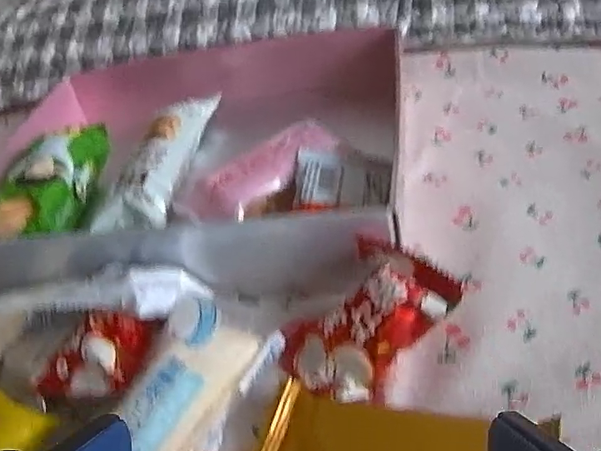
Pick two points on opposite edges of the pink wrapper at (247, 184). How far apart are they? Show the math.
Actual size ≈ 8.3 cm
Edge pixels: (193, 215), (334, 136)
Size in the image = √((334 − 193)² + (215 − 136)²) = 162 px
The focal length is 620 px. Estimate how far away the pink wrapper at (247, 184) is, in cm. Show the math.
Distance from the camera = focal length × actual size / size in the image = 620 × 8.3 / 162 = 31.8 cm
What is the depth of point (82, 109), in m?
0.433
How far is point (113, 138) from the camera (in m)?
0.415
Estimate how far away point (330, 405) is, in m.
0.212
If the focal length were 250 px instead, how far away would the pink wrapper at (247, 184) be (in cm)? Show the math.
Distance from the camera = focal length × actual size / size in the image = 250 × 8.3 / 162 = 12.8 cm
